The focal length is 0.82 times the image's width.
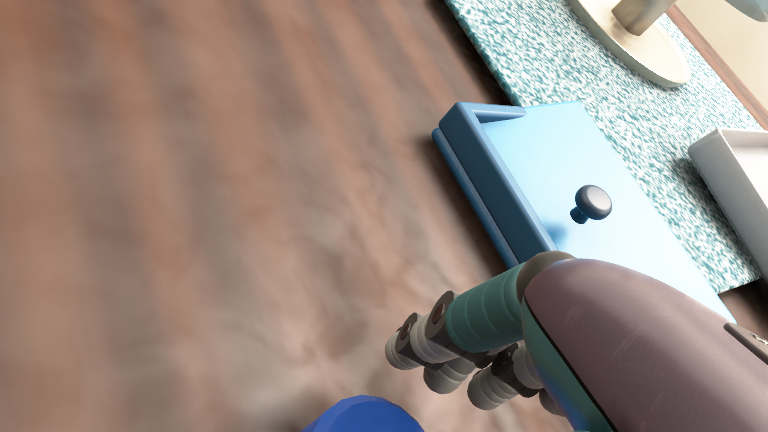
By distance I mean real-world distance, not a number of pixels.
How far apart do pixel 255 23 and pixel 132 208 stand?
0.151 meters

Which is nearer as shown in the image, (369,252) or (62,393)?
(62,393)

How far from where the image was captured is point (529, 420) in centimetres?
28.0

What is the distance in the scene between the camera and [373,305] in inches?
10.64

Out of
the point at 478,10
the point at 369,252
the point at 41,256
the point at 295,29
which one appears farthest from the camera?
the point at 478,10

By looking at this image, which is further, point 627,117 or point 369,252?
point 627,117

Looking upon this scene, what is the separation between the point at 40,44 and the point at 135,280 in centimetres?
11.3

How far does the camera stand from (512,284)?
0.482ft

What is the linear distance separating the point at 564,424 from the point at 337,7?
27.7 centimetres

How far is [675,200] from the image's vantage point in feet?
1.538

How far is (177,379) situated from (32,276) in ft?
0.184

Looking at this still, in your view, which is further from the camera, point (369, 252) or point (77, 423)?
point (369, 252)

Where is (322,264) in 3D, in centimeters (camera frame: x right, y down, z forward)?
(-2.6, 2.1, 26.8)

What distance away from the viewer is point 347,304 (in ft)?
0.862

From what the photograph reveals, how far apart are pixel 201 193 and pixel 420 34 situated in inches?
9.46

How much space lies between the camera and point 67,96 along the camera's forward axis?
0.248 m

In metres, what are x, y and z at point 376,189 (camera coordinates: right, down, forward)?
(-0.004, -0.013, 0.316)

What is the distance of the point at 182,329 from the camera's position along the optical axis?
0.217m

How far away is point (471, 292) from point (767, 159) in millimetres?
562

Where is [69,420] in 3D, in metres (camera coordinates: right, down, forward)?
(-0.091, 0.059, 0.182)

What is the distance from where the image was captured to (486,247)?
33.7 centimetres

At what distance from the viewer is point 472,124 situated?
13.59 inches

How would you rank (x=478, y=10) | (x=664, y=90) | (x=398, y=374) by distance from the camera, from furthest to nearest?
(x=664, y=90)
(x=478, y=10)
(x=398, y=374)
